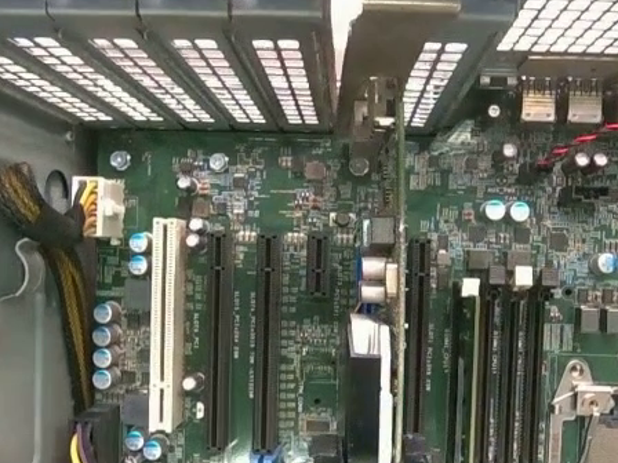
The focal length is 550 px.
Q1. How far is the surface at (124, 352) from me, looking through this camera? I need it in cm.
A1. Looks like 22.9cm.

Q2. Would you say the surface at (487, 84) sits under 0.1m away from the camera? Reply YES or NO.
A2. NO

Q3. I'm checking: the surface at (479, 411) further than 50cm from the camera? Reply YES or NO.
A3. NO

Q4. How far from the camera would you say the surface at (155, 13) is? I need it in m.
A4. Approximately 0.124m.

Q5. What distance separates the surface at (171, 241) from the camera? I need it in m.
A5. Somewhere near 0.217m.

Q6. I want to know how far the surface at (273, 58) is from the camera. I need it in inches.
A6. Close to 5.8in.

